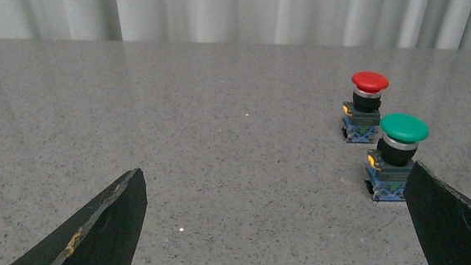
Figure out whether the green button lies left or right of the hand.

right

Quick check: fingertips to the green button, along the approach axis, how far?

15.0 cm

